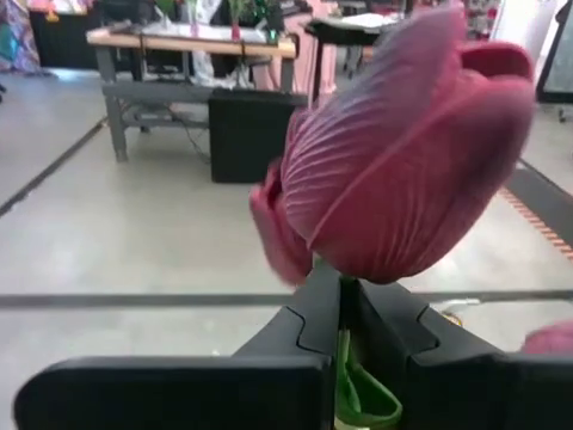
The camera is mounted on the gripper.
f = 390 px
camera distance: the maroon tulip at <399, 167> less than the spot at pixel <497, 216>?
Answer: yes
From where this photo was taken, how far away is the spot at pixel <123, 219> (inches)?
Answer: 87.5 in
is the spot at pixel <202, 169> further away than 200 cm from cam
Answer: yes
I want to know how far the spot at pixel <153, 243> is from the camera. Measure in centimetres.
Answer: 205.5 cm
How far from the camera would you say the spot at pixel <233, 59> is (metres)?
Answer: 2.651 m
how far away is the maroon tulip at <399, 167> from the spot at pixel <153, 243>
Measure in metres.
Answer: 2.112 m
